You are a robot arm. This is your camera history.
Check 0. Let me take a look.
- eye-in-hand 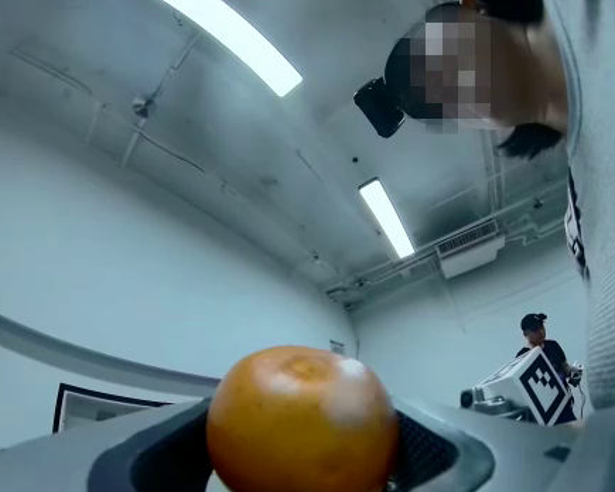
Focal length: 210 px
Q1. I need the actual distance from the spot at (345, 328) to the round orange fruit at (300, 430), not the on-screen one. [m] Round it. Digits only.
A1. 3.6

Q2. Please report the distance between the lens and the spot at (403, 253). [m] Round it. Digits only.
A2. 2.5

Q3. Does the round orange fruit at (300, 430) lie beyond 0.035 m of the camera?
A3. Yes

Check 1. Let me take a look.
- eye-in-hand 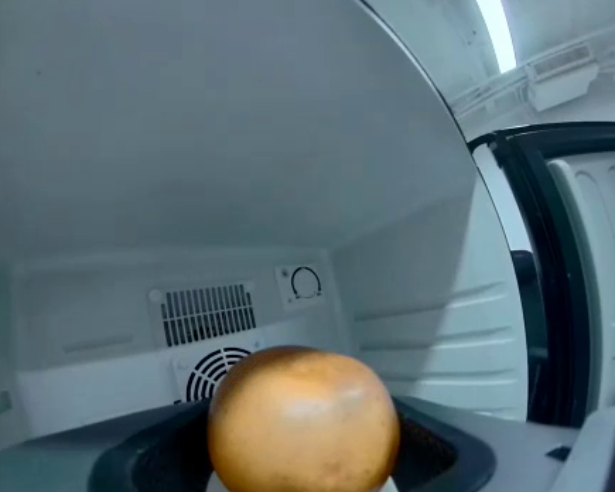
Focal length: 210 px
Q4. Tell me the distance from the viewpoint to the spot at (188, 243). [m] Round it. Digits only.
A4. 0.2

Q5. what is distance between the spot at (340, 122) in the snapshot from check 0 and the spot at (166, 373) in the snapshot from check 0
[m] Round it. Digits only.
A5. 2.6

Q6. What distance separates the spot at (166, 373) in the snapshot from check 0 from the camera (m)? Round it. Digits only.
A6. 1.2

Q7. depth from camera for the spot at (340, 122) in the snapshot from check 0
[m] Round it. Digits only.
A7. 1.9

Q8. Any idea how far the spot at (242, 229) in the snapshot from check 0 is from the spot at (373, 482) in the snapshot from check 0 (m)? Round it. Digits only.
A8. 2.5

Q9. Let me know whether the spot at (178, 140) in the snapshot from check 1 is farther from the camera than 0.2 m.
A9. No

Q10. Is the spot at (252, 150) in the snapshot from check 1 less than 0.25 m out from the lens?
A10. Yes

